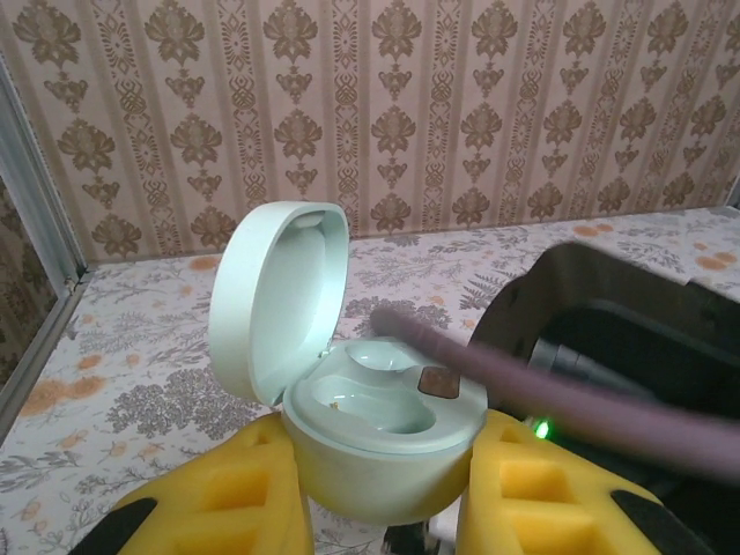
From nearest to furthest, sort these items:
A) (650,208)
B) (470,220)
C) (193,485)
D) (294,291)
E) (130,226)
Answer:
(193,485) < (294,291) < (130,226) < (470,220) < (650,208)

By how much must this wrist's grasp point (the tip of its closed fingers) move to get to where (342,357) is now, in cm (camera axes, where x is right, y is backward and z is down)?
(-0.9, -1.1, -1.6)

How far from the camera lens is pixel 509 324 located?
0.484 feet

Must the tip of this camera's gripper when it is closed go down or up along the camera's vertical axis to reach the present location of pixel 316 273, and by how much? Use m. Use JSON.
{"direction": "up", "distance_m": 0.035}

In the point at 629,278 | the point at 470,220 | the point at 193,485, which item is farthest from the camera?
the point at 470,220

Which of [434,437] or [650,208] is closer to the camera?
[434,437]

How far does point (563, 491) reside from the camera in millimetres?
64

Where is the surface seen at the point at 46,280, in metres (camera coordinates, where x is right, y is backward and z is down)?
(-0.469, -0.639, 0.003)

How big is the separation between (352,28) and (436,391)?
61.7 centimetres

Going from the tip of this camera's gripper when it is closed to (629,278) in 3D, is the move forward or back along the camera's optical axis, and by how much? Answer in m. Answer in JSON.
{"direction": "forward", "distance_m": 0.042}

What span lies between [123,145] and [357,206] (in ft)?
1.135

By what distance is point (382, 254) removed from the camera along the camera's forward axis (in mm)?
683

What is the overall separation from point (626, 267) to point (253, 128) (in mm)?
591

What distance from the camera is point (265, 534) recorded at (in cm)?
5.8

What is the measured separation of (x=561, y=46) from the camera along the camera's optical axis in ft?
2.172

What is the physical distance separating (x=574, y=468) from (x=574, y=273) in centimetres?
7.5

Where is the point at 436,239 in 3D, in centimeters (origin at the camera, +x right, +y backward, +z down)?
(10.0, -72.4, -6.1)

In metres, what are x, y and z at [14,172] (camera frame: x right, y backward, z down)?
(-0.459, -0.568, -0.134)

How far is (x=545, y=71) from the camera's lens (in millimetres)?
677

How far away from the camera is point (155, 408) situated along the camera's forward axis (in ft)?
1.429

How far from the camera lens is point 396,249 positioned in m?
0.697

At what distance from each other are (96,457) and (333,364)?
0.396 metres

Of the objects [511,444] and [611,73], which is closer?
[511,444]

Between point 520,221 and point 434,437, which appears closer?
point 434,437

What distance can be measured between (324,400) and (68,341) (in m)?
0.546

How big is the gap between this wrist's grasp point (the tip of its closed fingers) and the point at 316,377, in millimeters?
19

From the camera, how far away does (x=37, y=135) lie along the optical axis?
583mm
